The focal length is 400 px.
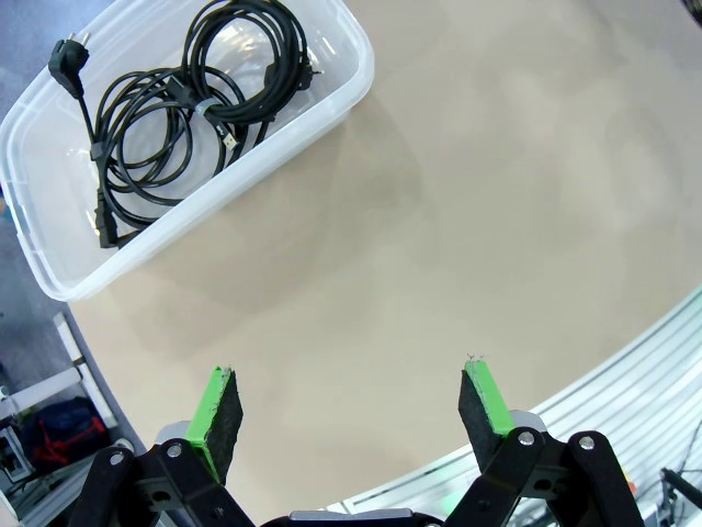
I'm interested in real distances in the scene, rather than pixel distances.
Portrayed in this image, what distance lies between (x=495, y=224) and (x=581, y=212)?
101 millimetres

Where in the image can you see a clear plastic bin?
(330,104)

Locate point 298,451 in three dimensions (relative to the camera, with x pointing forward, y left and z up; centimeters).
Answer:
(39.1, 5.3, -19.2)

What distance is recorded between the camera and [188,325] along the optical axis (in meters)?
0.386

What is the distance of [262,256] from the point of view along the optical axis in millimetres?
378

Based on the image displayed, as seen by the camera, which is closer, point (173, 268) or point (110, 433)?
point (173, 268)

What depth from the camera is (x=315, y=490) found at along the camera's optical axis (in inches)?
15.50

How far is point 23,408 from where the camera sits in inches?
36.61

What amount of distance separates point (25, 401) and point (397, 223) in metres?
1.349

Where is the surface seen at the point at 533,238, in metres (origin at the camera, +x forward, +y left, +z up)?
(0.366, -0.184, 0.032)

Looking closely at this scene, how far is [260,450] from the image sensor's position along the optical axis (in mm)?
393

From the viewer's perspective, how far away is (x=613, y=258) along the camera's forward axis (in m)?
0.363

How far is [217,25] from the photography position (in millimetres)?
294

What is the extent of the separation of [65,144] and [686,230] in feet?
2.381

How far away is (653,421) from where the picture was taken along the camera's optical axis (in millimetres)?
520

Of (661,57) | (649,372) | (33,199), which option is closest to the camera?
(33,199)

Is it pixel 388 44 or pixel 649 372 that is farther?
pixel 649 372

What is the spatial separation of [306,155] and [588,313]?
13.13 inches
